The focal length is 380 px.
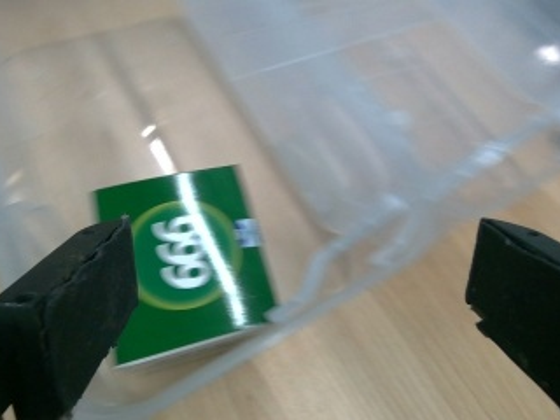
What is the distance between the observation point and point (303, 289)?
26.4cm

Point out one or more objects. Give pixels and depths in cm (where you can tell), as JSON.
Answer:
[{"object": "green box", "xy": [186, 263], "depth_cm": 21.6}, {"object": "clear wall", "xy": [387, 217]}]

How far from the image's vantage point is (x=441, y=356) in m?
0.260

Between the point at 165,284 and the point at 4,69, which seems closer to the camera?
the point at 165,284

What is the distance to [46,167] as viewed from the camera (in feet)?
0.887

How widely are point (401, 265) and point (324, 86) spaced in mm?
177

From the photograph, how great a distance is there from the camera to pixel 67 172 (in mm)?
272

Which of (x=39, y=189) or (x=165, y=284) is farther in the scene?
(x=39, y=189)

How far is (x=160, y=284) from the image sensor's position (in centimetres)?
20.9

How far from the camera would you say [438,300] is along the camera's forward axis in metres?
0.278

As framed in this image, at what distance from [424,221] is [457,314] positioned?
74 mm

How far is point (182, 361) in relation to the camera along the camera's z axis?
229 mm

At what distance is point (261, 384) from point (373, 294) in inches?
3.87

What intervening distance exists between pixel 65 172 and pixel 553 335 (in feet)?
0.958

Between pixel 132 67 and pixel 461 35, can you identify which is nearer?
pixel 132 67

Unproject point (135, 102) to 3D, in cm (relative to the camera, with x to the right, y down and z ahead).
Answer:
(-11.9, -8.9, 31.0)

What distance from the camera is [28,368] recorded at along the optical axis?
59 mm

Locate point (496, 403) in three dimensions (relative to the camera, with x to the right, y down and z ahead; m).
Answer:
(0.141, 0.127, 0.252)
